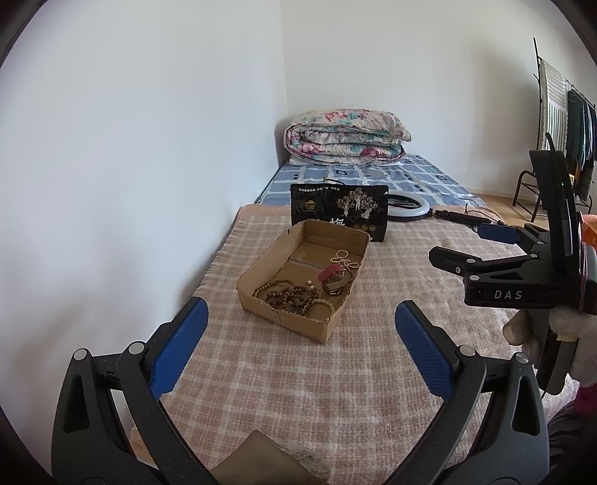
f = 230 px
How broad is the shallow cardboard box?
7.2 in

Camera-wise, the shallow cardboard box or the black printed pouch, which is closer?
The shallow cardboard box

